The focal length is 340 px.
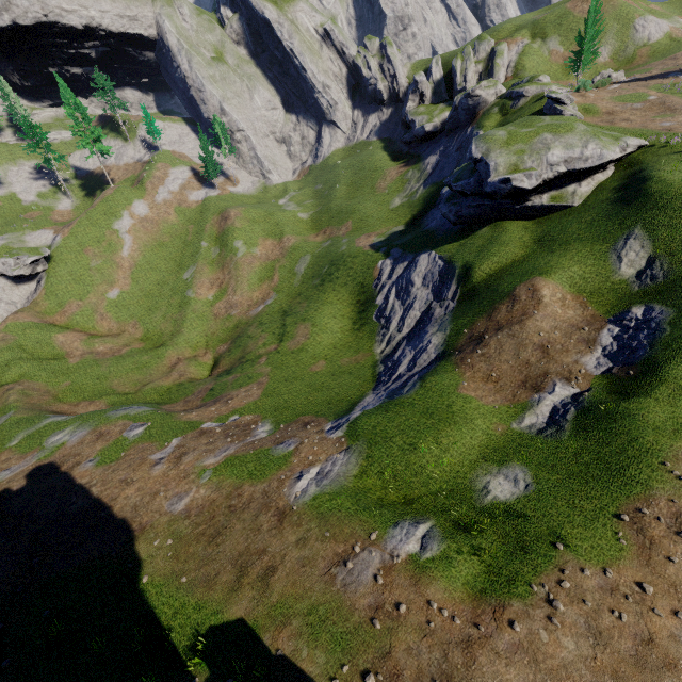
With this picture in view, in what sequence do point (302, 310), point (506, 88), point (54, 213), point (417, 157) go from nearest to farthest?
point (302, 310), point (506, 88), point (417, 157), point (54, 213)

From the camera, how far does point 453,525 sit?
15.7m

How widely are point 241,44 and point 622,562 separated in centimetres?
9773

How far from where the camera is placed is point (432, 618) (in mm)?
12438

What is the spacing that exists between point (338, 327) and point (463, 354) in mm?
17679

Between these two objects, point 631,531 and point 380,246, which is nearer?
point 631,531

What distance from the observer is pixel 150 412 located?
29984 millimetres

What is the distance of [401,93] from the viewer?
6391cm

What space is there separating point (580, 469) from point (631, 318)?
36.5 ft

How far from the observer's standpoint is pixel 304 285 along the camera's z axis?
48188 mm

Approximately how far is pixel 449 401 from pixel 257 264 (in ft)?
135

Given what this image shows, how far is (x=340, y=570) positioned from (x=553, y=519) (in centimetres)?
933

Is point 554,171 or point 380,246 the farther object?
point 380,246

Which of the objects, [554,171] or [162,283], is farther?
[162,283]

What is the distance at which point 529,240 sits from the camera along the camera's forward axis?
28938 millimetres

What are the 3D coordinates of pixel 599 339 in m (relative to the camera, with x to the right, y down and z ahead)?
(15.76, -0.10, 20.80)

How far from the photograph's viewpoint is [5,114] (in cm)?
6825

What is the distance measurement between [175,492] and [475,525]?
17.5m

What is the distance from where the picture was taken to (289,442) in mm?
23562

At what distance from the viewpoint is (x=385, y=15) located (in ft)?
251

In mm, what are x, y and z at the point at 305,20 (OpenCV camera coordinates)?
(-6949, -62330, 66375)

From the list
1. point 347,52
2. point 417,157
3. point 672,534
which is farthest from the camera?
point 347,52

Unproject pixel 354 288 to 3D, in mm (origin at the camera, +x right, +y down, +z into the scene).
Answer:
(1667, -6603, 42688)
